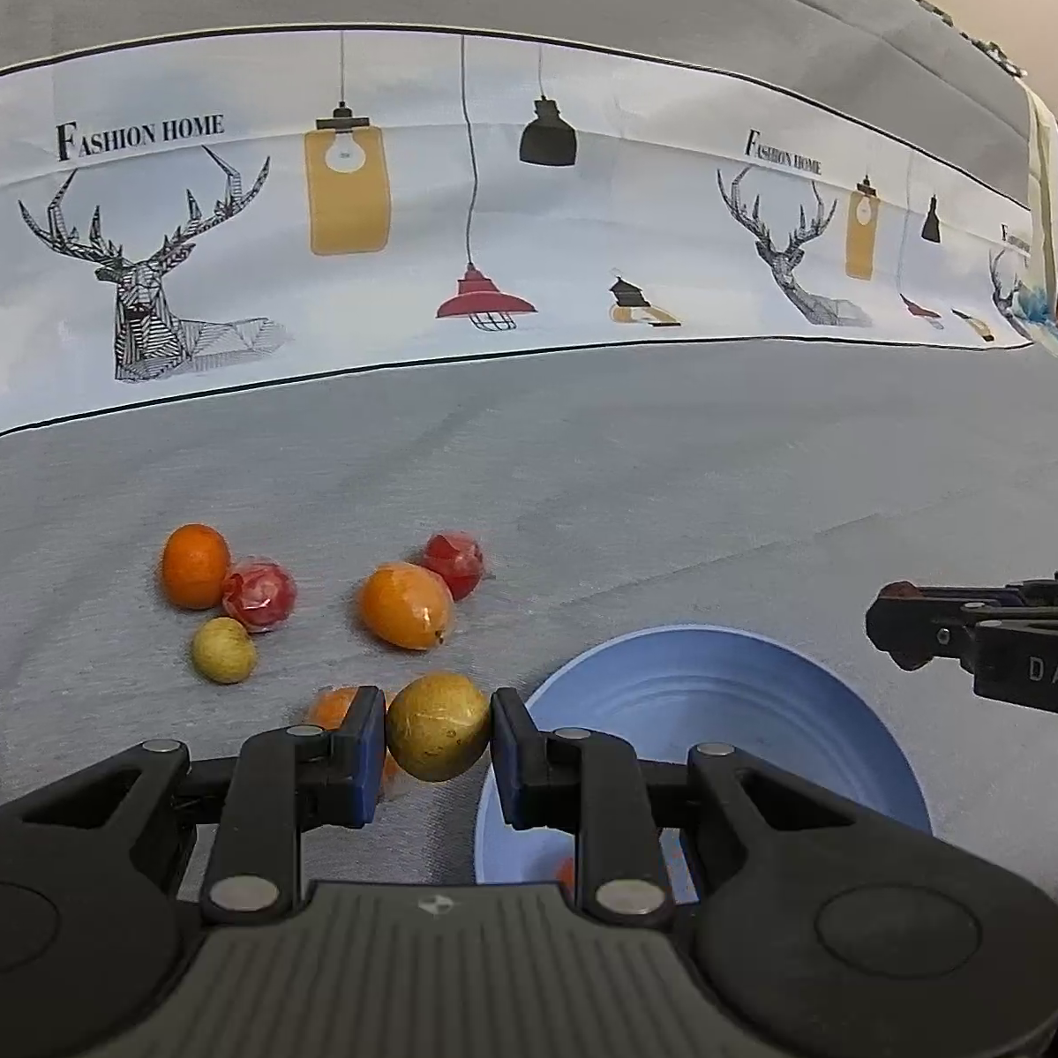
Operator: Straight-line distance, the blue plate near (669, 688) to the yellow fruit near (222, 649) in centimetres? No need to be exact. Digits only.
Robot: 19
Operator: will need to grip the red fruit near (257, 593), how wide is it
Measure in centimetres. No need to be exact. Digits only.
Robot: 3
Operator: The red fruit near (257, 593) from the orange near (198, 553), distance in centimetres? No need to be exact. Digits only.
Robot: 3
